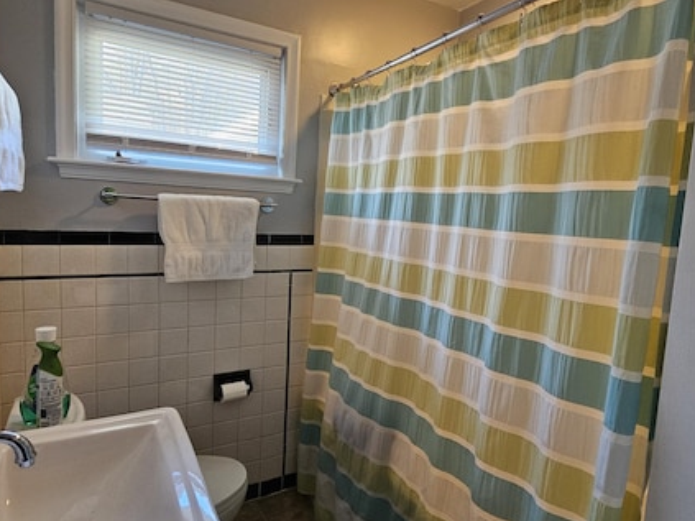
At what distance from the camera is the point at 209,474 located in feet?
5.20

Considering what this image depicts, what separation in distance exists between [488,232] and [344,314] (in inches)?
31.2

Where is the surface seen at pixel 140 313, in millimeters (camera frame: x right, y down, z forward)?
(-801, 203, 1676)

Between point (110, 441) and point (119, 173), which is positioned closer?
point (110, 441)

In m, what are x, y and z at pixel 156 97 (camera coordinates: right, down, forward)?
(-0.73, -0.63, 1.66)

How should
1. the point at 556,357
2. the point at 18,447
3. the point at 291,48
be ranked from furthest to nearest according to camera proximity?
the point at 291,48, the point at 556,357, the point at 18,447

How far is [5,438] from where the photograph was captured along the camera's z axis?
80 cm

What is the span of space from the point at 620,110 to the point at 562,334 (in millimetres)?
485

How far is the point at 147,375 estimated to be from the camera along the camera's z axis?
1.71m

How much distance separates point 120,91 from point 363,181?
3.16ft

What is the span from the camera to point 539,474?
993 mm

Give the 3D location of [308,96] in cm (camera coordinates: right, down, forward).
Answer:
(-17, -73, 191)

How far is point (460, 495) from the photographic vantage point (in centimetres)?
126

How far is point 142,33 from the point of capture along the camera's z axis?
1.61 metres

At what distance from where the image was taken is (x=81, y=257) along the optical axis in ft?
5.11

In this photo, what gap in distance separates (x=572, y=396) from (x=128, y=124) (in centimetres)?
168

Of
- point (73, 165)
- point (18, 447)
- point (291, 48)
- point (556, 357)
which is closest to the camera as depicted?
point (18, 447)

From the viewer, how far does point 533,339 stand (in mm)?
1051

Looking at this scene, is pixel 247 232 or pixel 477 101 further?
pixel 247 232

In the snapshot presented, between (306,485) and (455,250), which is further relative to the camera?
(306,485)

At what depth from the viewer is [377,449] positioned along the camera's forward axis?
62.8 inches

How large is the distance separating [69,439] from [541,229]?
1.28m

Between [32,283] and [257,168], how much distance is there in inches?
36.4
